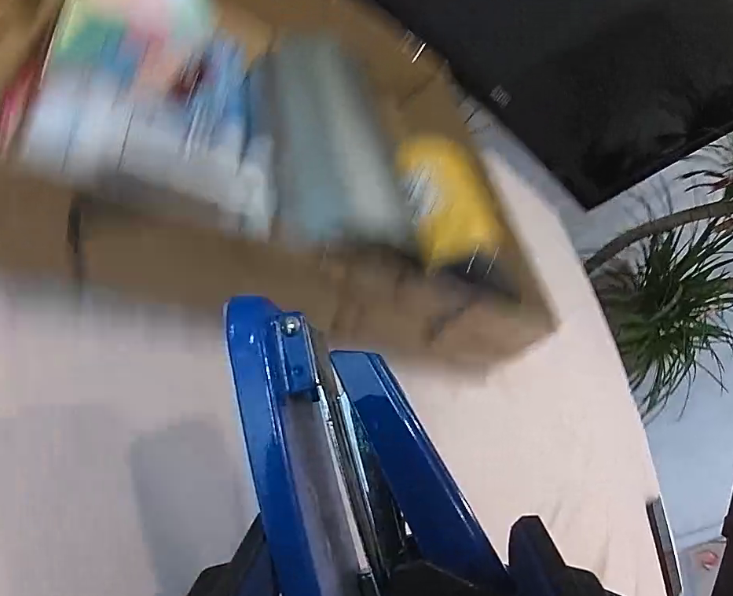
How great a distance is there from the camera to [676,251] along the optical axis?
1289 mm

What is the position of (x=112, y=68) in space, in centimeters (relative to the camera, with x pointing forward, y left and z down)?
(16.9, 10.8, -10.3)

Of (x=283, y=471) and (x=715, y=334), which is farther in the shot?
(x=715, y=334)

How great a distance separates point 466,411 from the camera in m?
0.332

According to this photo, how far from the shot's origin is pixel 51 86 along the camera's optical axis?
0.493 feet

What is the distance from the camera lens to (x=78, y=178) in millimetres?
134

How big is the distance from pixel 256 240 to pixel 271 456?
3.91 inches

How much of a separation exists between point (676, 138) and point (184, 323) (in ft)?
4.431

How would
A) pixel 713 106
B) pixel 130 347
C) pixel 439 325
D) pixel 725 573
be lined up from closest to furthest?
pixel 725 573, pixel 130 347, pixel 439 325, pixel 713 106

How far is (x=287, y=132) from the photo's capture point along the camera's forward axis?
233 millimetres

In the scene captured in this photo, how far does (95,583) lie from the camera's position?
124 mm

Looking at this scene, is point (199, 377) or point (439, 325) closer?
point (199, 377)

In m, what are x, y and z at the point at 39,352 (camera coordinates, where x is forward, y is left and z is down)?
(0.154, 0.126, 0.015)

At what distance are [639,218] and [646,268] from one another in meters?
0.252

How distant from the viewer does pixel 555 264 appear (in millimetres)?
742

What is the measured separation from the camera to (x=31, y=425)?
5.45 inches

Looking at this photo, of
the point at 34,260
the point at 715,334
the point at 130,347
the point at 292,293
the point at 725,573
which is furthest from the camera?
the point at 715,334

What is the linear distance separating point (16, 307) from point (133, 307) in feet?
0.177

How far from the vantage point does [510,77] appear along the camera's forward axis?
92.8cm

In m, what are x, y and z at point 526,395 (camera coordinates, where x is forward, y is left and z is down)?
(0.418, -0.147, 0.086)

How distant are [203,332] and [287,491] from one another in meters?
0.130

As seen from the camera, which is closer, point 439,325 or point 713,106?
point 439,325

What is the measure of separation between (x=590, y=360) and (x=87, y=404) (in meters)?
0.636
